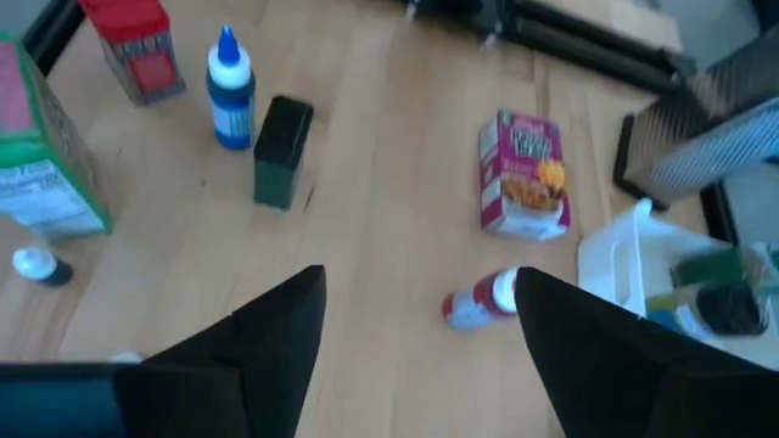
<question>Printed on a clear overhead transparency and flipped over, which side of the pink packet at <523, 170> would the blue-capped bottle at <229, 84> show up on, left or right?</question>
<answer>Right</answer>
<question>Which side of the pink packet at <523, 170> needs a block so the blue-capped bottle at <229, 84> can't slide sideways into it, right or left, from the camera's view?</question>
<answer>Left</answer>
